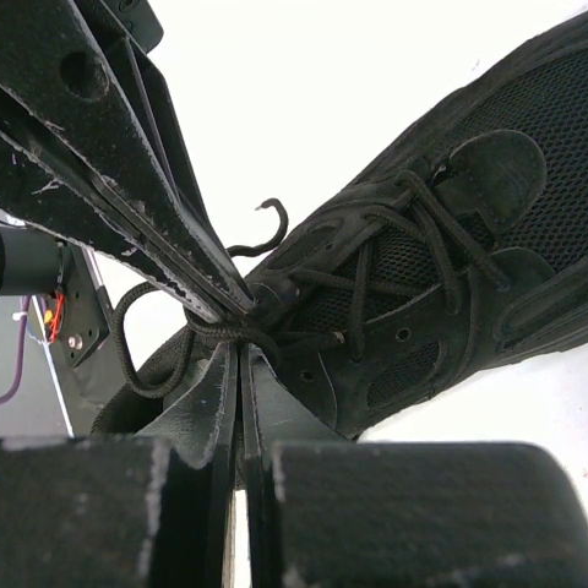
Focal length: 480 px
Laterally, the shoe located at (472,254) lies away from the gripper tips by 2.5 inches right.
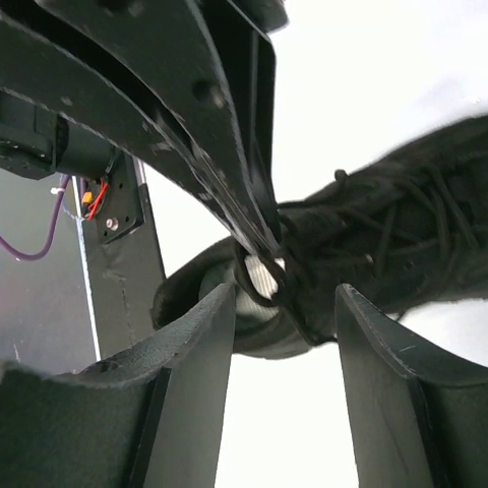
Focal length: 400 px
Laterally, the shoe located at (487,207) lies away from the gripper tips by 3.6 inches right.
